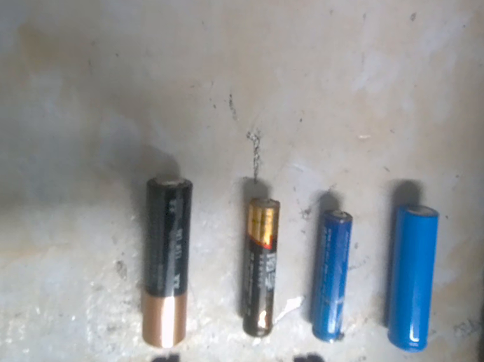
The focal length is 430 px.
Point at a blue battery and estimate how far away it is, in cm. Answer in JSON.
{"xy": [413, 274], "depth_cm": 15.1}
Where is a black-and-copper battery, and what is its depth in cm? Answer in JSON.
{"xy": [167, 253], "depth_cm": 12.7}
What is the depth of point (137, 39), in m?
0.128
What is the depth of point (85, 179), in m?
0.130
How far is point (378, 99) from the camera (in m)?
0.150
